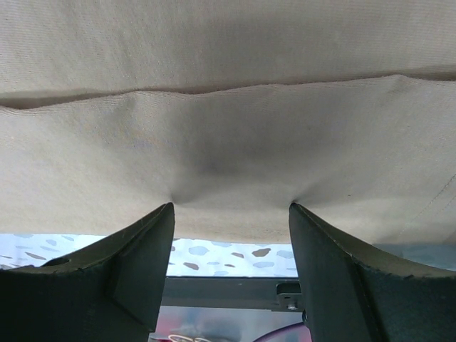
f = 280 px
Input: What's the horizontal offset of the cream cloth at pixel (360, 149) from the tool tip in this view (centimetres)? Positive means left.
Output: -5.2
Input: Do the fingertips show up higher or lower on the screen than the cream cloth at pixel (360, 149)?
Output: lower
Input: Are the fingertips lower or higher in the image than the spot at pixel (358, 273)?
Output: higher
